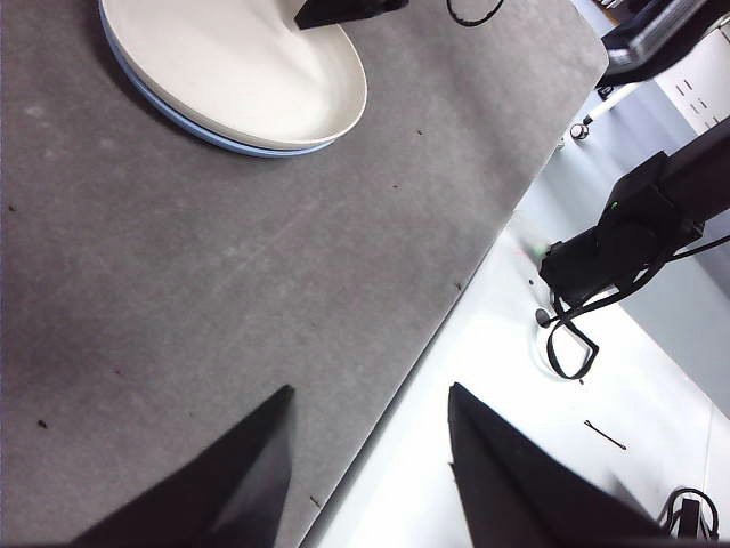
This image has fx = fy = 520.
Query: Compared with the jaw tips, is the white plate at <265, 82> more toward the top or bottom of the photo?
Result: Top.
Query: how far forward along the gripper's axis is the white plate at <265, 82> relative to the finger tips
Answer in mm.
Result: 346 mm.
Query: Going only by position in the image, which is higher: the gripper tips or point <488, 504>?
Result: The gripper tips.
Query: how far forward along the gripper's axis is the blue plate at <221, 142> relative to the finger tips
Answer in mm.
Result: 270 mm.
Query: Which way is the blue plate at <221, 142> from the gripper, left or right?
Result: Left.
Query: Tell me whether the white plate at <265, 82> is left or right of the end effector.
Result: Left.
